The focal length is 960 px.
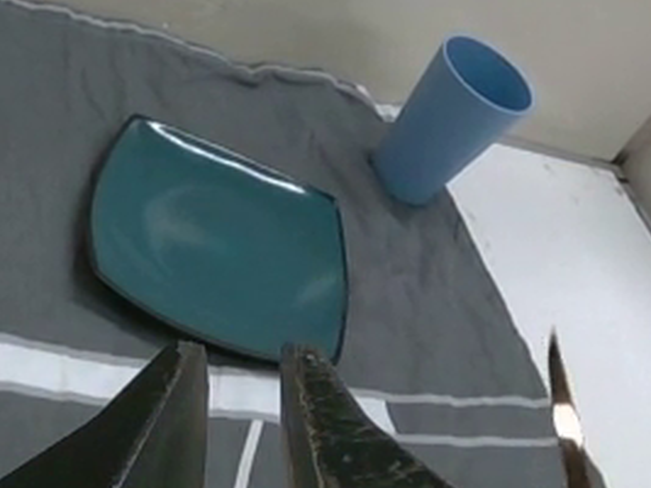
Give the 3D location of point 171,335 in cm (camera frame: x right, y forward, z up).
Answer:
(-9.3, 57.1, -5.5)

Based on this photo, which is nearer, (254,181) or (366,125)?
(254,181)

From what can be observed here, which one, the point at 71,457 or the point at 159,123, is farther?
the point at 159,123

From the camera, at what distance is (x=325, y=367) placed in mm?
127

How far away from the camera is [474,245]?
0.807m

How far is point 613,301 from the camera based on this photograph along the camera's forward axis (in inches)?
34.52

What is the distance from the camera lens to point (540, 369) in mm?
745

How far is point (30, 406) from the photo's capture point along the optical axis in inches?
19.13

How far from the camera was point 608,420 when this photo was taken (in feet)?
2.456

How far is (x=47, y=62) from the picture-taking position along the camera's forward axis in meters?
0.674

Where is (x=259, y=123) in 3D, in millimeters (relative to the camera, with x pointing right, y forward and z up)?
(-52, 751, 95)

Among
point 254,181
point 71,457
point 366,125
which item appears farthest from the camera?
point 366,125

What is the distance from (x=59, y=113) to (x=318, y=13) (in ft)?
0.908

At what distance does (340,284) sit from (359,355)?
0.052m

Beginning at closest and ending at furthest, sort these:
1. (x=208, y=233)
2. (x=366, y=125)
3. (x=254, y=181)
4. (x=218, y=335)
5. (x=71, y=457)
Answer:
(x=71, y=457), (x=218, y=335), (x=208, y=233), (x=254, y=181), (x=366, y=125)

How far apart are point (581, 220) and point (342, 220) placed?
0.339 m

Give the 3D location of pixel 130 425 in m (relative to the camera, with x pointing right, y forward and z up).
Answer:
(-0.022, 0.104, -0.020)

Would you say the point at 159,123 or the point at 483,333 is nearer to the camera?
the point at 159,123

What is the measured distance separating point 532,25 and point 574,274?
241 millimetres

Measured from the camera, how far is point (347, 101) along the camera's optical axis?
83.0 cm

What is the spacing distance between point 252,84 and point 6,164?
0.250 meters

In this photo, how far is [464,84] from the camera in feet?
2.348

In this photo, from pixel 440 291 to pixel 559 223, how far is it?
0.241 m
